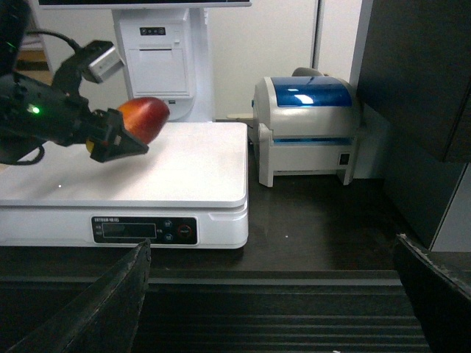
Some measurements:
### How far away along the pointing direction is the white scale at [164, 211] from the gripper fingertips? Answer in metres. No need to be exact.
0.22 m

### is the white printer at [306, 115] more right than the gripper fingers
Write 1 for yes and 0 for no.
1

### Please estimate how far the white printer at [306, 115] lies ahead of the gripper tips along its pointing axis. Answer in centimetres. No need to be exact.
40 cm

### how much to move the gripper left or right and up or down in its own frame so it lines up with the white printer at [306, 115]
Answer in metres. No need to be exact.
right: 0.09 m, then down: 0.08 m

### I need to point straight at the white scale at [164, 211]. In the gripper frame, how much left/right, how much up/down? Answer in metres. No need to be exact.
left: 0.11 m, then down: 0.14 m

